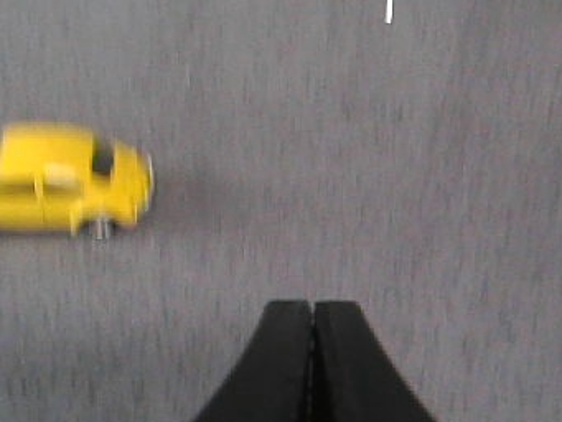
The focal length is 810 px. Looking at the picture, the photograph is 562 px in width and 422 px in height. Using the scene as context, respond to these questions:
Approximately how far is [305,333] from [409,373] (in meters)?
0.28

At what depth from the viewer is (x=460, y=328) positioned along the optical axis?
15.18 inches

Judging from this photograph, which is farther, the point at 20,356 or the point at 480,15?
the point at 480,15

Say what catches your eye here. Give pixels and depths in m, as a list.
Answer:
- beetle (37, 185): 0.387 m

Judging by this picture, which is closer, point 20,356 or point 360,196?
point 20,356

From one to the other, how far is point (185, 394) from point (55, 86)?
21.9 cm

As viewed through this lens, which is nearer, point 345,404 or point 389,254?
point 345,404

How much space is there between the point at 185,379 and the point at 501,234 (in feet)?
0.59

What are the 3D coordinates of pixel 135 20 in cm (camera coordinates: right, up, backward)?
(-9.5, 12.5, -52.9)

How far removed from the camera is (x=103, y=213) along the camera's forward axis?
1.302 feet

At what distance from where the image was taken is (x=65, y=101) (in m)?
0.47

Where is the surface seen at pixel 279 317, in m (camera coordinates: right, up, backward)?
(0.000, -0.014, -0.108)

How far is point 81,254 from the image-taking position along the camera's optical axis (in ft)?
1.32

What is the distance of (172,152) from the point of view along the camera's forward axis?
453 millimetres

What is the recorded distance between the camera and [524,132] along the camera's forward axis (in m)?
0.48

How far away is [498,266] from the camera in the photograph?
412 millimetres

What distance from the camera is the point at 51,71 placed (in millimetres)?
491

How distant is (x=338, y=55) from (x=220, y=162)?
0.12 m
